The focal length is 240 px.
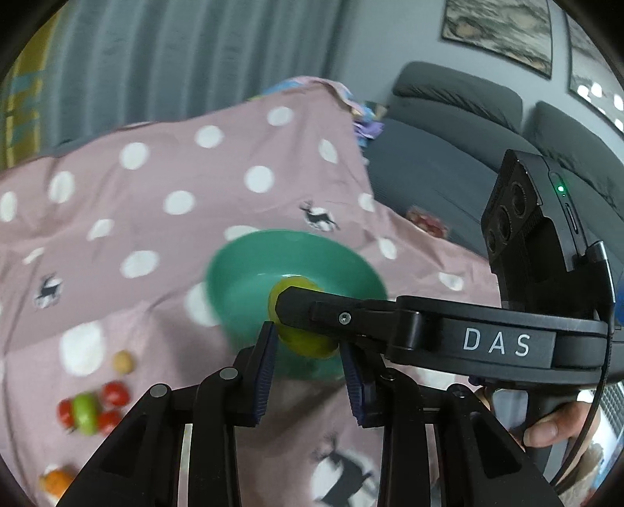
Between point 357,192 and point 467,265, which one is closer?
point 467,265

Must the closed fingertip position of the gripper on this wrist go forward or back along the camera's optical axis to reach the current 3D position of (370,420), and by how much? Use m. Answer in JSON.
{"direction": "back", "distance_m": 0.066}

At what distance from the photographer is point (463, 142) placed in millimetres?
625

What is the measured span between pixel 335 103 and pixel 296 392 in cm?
68.1

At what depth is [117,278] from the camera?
29.1cm

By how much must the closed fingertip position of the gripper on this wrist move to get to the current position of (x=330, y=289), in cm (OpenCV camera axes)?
(3.1, 0.0, 22.4)

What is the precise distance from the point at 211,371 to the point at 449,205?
67.2 cm

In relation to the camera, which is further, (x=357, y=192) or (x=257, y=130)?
(x=357, y=192)

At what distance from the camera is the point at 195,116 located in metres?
0.785

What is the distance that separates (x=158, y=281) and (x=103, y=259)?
0.460 feet

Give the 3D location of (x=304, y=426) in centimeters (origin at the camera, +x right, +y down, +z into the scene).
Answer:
(-0.5, 14.4, 18.1)

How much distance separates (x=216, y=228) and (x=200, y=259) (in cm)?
10.0

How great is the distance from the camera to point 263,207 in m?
0.539

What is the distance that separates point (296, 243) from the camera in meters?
0.345

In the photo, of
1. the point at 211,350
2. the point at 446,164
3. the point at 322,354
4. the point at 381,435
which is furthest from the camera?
the point at 446,164

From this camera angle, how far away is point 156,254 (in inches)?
13.87

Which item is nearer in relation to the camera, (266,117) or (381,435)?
(381,435)

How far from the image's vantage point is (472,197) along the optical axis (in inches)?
22.17

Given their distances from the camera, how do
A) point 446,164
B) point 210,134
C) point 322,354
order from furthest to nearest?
1. point 446,164
2. point 210,134
3. point 322,354

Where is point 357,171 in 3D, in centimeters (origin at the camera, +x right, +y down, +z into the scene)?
(13.2, -26.3, 62.4)

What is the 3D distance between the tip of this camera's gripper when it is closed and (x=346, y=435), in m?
0.151

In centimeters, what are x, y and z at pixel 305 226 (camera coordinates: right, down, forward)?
(-1.0, -9.0, 53.6)

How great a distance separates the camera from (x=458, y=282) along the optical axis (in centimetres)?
50.0

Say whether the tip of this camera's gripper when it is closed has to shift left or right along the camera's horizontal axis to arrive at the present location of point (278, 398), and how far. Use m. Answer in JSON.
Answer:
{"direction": "left", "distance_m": 0.032}

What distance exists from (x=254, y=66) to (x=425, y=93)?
752 mm

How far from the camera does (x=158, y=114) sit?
67.1cm

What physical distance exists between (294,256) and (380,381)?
287 mm
